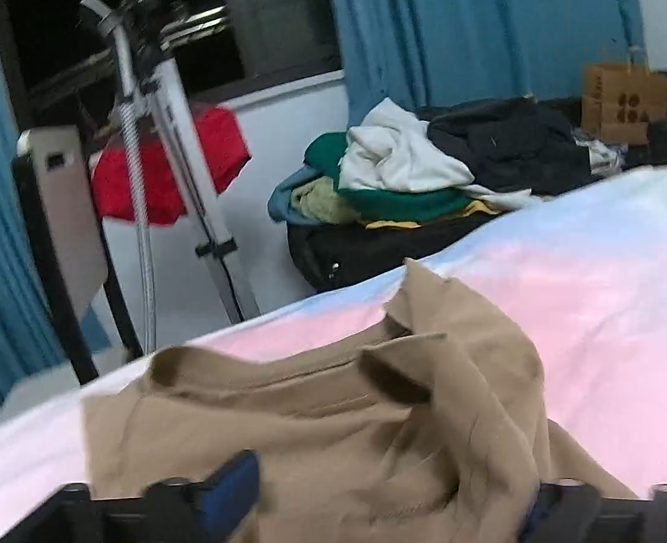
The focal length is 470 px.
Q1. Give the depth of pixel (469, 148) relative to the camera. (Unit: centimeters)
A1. Around 107.2 cm

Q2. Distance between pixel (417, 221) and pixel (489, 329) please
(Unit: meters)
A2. Around 0.911 m

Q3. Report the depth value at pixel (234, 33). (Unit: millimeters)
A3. Around 1603 mm

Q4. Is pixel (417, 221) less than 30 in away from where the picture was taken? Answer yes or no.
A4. No

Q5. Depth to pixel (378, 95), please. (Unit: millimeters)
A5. Around 1457 mm

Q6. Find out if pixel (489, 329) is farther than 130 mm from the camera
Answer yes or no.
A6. Yes

